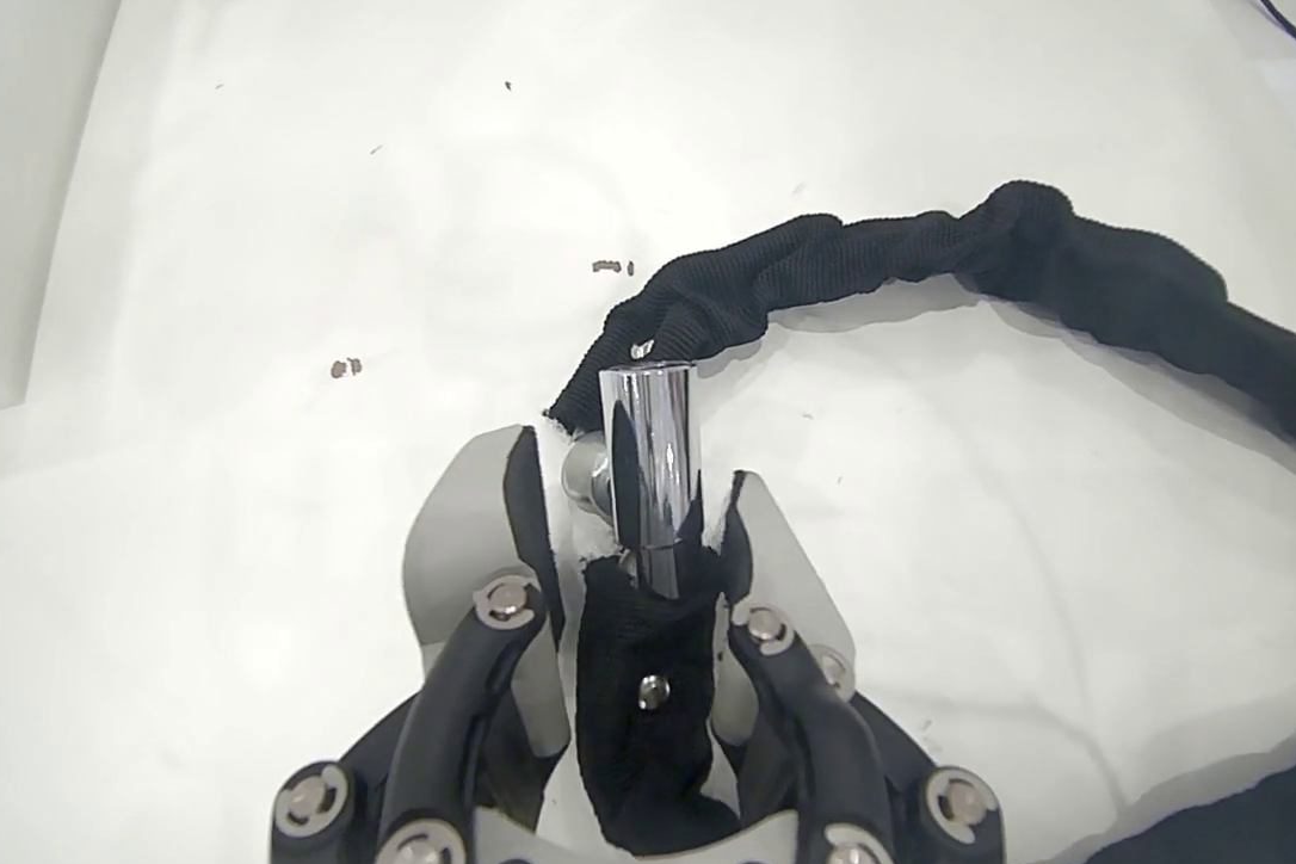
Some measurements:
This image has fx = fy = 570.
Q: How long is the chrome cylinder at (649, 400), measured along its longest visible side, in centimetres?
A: 4.7 centimetres, roughly.
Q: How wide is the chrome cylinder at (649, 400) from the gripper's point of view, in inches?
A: Just about 0.7 inches.
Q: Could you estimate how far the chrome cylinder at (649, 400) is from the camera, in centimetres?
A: Depth: 11.5 centimetres.
